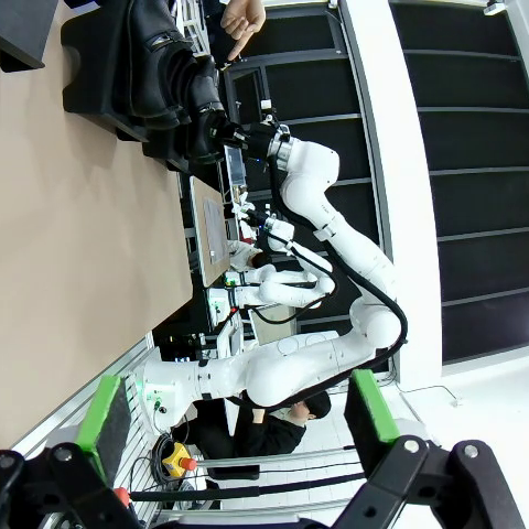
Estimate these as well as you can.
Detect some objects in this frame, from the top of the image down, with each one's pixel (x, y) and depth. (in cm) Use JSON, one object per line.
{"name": "black leather shoe", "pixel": [154, 41], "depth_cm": 52.4}
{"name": "red emergency stop button", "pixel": [189, 464], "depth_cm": 106.6}

